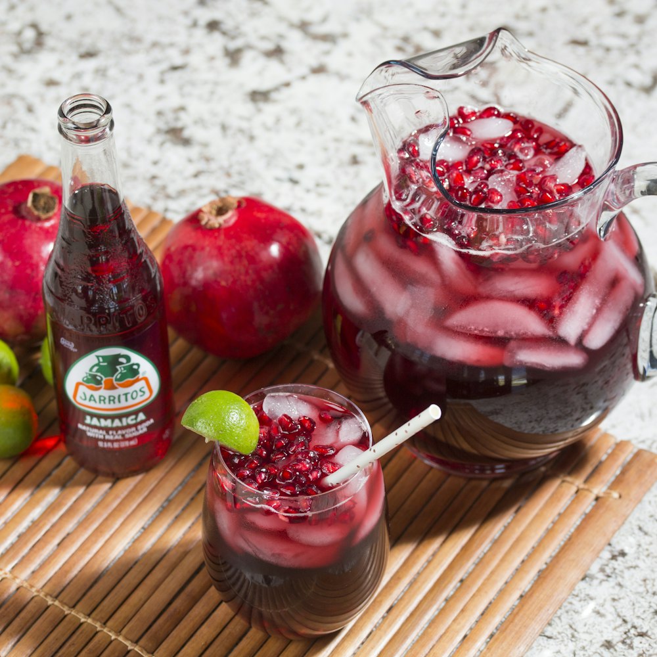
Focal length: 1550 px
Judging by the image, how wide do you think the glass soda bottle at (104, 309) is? 0.064 m
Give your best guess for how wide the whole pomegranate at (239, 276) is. 0.095 m
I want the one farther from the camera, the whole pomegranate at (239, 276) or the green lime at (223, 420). the whole pomegranate
